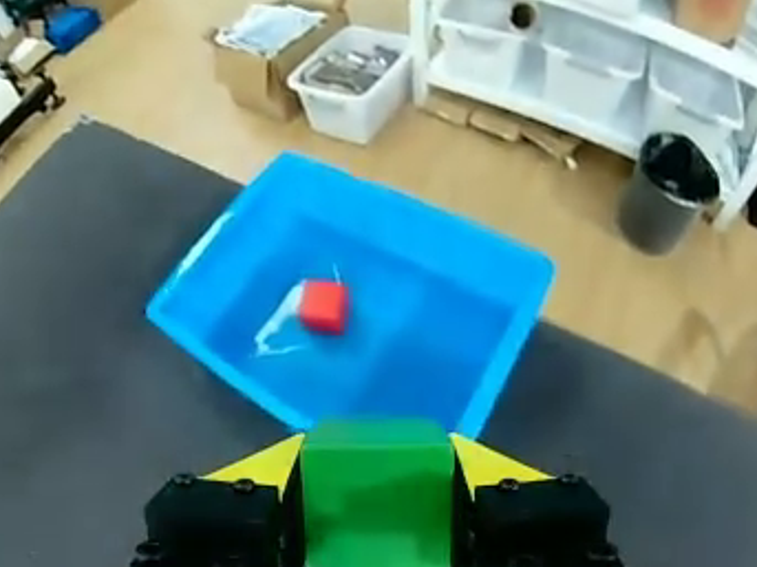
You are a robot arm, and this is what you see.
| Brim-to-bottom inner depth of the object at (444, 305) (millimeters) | 69 |
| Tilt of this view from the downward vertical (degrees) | 30 |
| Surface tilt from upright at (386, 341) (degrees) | 89 |
